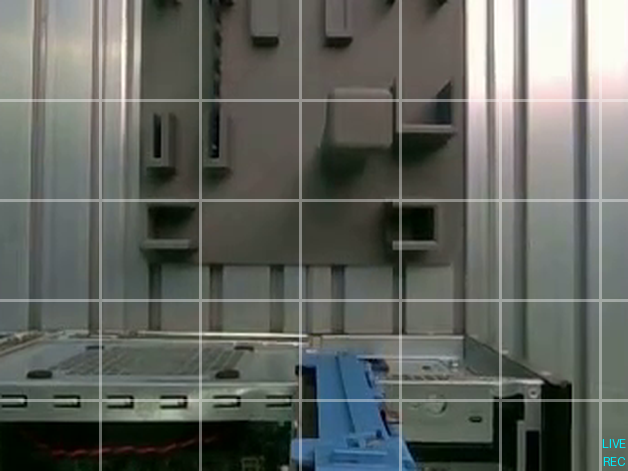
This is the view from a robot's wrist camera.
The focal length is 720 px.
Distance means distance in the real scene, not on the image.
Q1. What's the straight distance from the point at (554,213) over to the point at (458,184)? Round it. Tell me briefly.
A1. Estimated: 7 cm.

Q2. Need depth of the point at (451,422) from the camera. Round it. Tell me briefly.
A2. 30 cm, roughly.

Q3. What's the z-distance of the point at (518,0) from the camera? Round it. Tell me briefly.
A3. Looks like 47 cm.

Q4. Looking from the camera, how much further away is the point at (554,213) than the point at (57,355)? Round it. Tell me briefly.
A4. About 11 cm further away.

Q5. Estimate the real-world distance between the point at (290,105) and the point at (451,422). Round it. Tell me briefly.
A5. Looks like 24 cm.

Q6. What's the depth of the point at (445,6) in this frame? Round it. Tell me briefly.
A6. The point at (445,6) sits about 47 cm away.

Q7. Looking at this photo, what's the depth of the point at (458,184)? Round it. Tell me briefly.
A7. The point at (458,184) sits about 47 cm away.

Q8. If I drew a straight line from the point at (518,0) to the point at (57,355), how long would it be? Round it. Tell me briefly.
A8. Just about 36 cm.

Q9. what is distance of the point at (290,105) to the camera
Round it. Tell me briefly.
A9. Looks like 46 cm.

